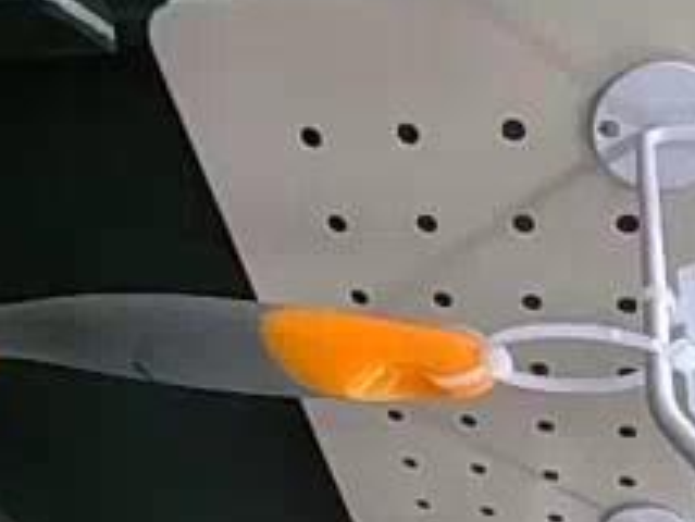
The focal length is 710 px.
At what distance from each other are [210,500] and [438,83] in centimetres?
29.2

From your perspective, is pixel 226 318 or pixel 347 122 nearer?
pixel 226 318

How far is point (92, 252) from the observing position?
0.963 ft

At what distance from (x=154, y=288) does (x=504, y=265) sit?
0.149 metres

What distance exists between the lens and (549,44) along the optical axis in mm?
167

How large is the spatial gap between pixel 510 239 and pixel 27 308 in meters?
0.123

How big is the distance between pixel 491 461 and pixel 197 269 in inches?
5.31

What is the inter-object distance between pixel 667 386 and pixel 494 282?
0.365ft

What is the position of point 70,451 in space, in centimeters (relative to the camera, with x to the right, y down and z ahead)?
(-14.8, 10.5, 40.4)

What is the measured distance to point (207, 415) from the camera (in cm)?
34.1

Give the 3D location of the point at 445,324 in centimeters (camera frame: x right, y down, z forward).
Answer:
(3.3, 2.1, 23.2)

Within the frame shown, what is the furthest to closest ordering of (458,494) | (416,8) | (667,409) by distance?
(458,494)
(416,8)
(667,409)

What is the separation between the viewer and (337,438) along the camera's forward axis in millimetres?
292

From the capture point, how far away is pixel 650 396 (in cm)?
10.5

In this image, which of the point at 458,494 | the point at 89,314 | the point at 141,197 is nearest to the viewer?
the point at 89,314

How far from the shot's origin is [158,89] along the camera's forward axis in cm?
23.5

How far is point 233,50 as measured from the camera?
0.199 meters

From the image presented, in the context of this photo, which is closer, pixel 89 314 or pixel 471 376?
pixel 471 376

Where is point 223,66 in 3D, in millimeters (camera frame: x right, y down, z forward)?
(-32, -52, 203)

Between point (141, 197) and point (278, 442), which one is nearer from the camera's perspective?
point (141, 197)

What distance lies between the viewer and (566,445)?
249 millimetres

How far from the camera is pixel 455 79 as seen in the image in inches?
7.13

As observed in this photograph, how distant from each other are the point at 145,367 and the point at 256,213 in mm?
93
